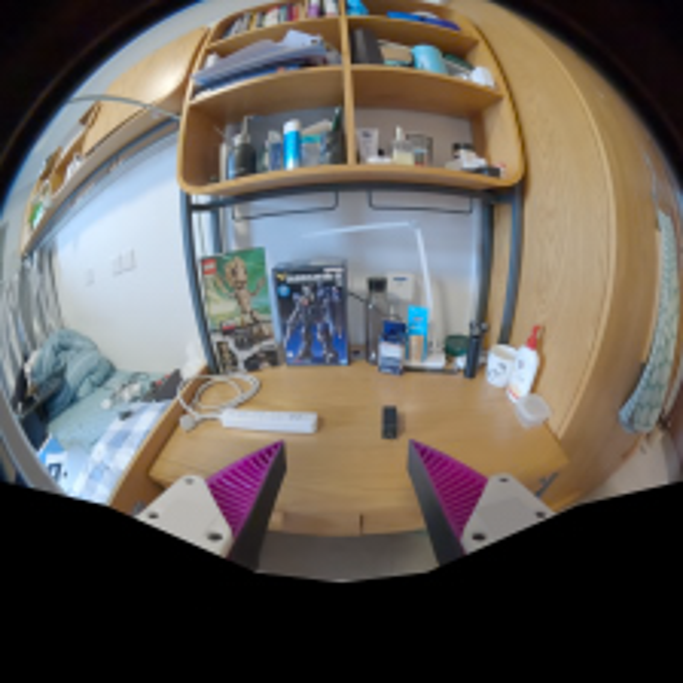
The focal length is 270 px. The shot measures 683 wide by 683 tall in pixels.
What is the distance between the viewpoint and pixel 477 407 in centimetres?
58.3

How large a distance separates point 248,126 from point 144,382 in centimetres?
113.1

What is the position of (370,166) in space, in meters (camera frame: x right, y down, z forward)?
(0.059, -0.365, 0.470)

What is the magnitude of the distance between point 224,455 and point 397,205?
81.9 centimetres

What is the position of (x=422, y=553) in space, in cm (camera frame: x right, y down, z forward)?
(31.2, 82.8, 74.3)

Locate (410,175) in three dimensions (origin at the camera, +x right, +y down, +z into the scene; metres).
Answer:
(0.157, -0.381, 0.515)

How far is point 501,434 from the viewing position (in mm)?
485

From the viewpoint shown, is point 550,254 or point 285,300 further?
point 285,300

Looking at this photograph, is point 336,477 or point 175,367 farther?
point 175,367

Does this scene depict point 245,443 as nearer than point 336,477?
No

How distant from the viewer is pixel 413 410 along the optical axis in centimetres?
59.8

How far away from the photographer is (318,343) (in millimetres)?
767

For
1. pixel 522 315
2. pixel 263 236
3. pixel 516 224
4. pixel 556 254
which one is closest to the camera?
pixel 556 254

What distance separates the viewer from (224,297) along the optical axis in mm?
700

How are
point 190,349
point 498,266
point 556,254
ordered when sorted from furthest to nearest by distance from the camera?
point 190,349, point 498,266, point 556,254

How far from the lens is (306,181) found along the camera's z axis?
57.6cm

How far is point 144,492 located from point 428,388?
0.738 m

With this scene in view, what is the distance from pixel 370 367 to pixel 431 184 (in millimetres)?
557

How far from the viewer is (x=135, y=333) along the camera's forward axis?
982mm

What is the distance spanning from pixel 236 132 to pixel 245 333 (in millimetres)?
681

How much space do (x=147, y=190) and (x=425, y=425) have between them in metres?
1.264

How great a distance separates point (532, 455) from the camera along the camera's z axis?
0.408m

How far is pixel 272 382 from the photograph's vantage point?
28.77 inches
